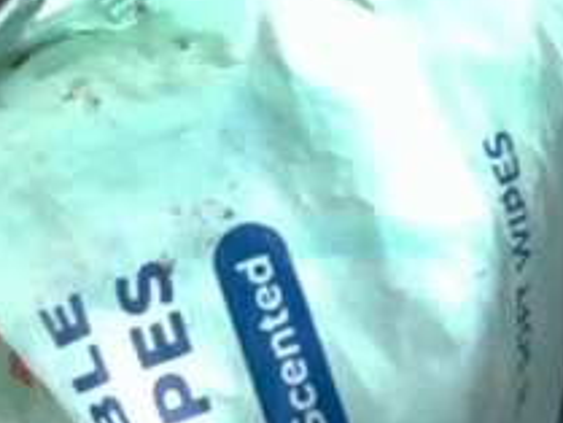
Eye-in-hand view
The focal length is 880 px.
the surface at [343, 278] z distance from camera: 82 mm.
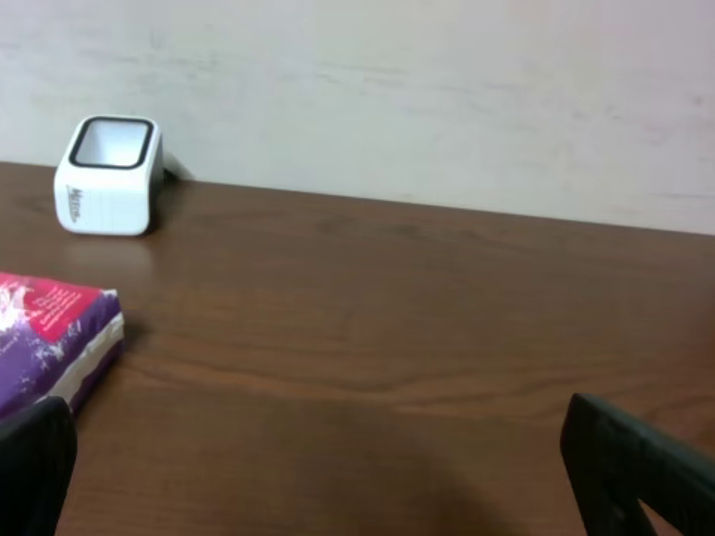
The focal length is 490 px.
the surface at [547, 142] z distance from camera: 579 mm.
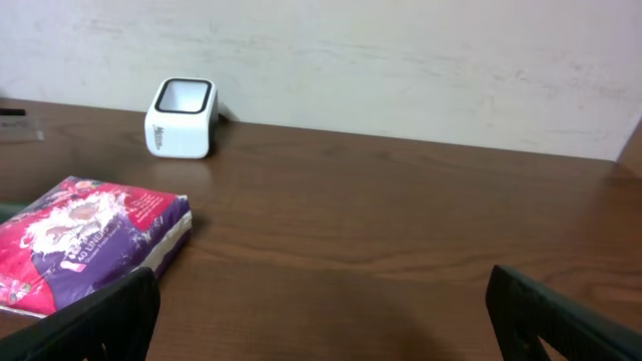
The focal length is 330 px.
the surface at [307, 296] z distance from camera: 290 mm.
